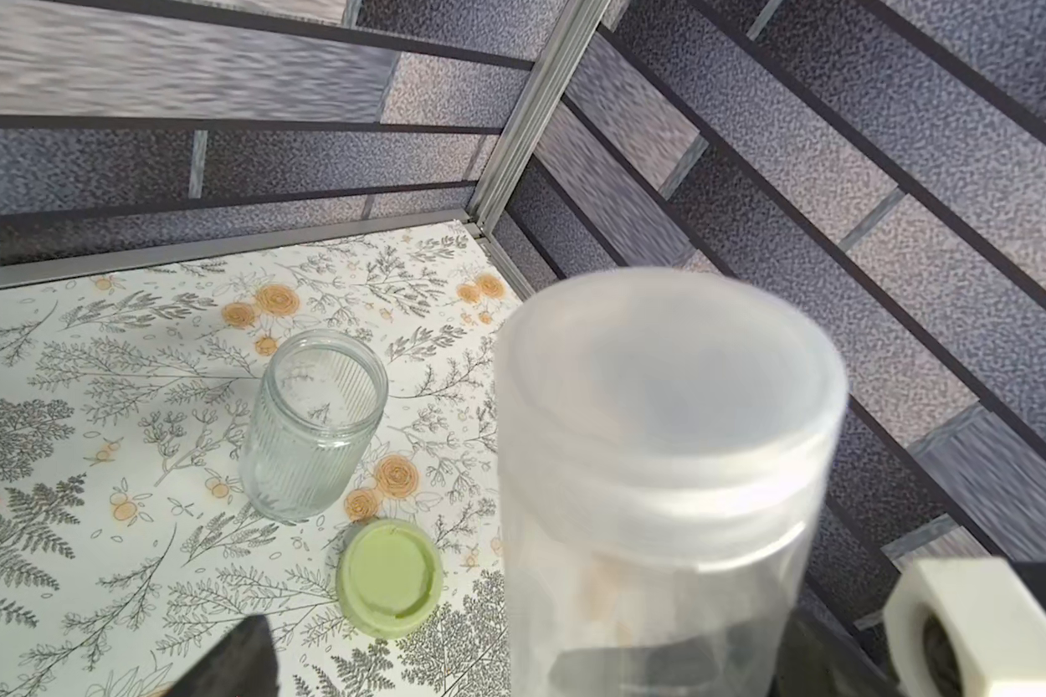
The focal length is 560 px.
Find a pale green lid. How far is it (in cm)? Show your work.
Pixel: (391, 572)
Opposite edges: (339, 566), (440, 591)
Apparent size = √((440 - 339)² + (591 - 566)²) = 104 px
Physical size ≈ 7.9 cm
Depth = focal length · physical size / apparent size = 560 · 7.9 / 104 = 42.5 cm
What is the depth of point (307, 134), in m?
0.579
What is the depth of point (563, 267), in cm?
80.3
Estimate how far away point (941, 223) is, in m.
0.502
